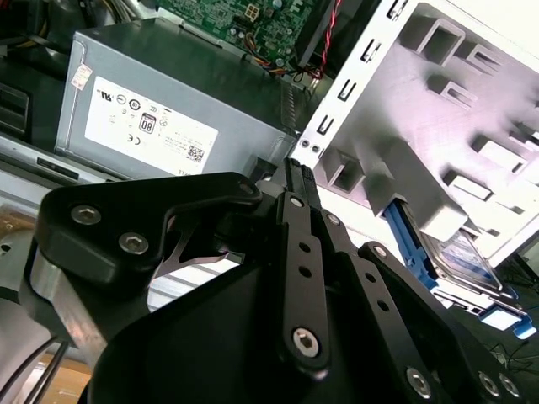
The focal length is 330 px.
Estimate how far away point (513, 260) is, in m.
1.265
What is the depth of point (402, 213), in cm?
34.8
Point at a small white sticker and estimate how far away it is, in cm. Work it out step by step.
Pixel: (130, 124)
Edges: (90, 106), (206, 157)
Size in pixels = sqrt((206 - 90)^2 + (157 - 106)^2) = 127 px
Actual size ≈ 7.7 cm
Depth = focal length * actual size / size in pixels = 330 * 7.7 / 127 = 20.0 cm
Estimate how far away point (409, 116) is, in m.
0.352
